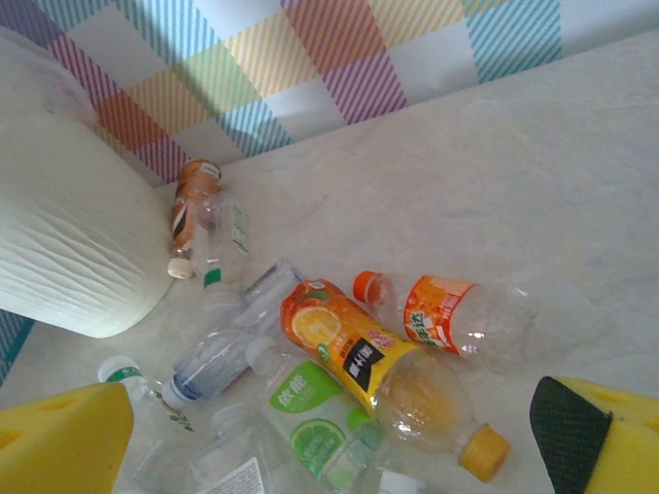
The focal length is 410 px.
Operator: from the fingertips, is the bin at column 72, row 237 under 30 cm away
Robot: No.
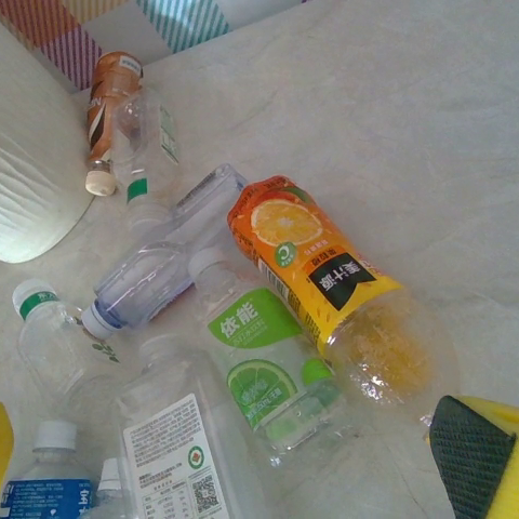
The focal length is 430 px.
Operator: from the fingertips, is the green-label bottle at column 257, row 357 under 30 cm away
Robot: Yes.
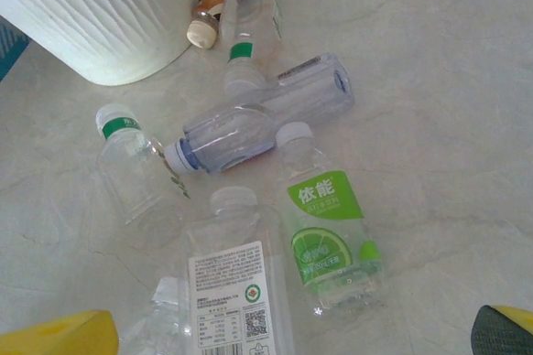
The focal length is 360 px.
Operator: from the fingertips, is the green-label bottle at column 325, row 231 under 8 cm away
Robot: No.
